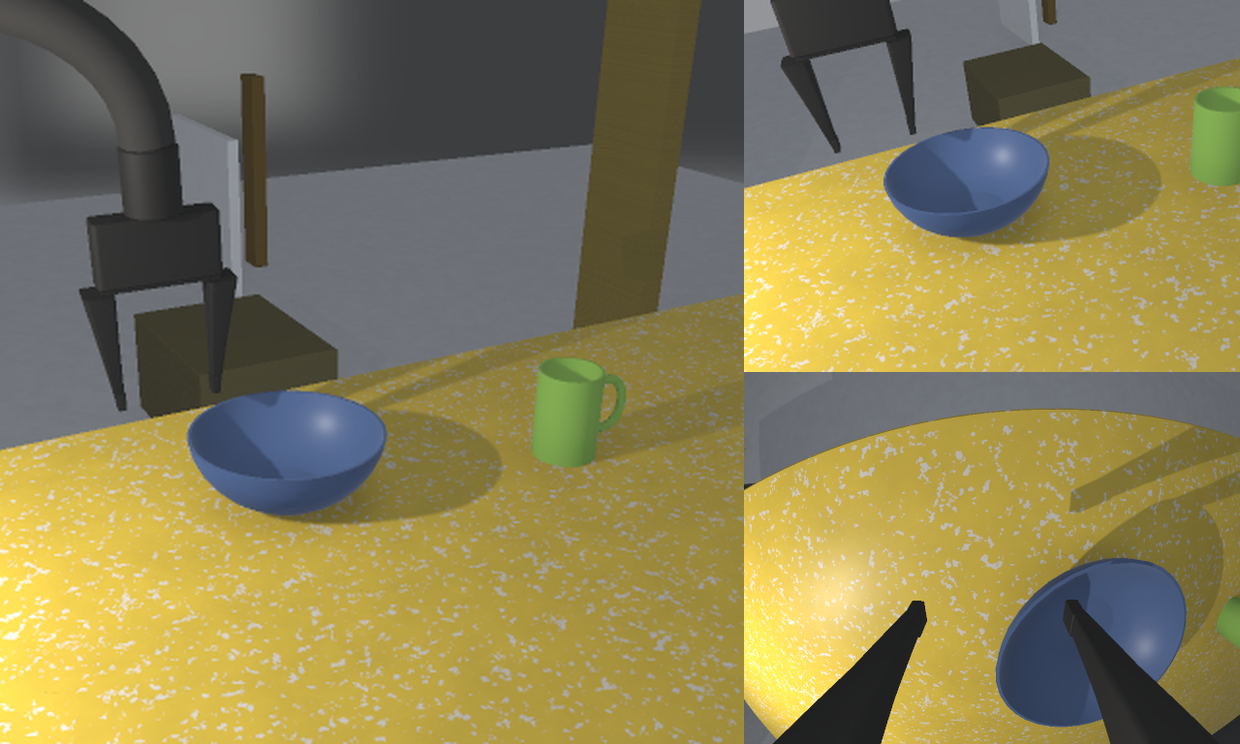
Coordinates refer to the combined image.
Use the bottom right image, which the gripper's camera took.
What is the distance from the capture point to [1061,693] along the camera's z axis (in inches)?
9.53

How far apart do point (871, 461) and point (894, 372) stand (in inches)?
40.95

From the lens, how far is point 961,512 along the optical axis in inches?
8.38

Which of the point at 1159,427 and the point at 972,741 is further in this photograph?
the point at 972,741

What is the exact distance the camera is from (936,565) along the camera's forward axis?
0.741 ft

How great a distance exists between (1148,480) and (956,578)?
0.725 ft

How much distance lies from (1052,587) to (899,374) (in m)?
1.176

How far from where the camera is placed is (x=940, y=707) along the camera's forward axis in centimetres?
28.3

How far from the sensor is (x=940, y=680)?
0.268 m

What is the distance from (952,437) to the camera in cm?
19.3

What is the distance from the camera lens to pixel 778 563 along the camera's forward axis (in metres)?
0.220

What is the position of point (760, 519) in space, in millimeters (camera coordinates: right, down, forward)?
(-292, -48, 203)

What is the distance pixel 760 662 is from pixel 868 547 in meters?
0.368

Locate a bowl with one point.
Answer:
(1052, 656)

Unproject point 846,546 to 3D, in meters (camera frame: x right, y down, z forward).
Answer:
(-0.149, -0.011, 0.218)

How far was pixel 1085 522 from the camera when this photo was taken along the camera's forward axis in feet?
0.715

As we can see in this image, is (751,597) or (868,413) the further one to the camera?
(868,413)

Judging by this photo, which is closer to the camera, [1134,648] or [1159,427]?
[1159,427]
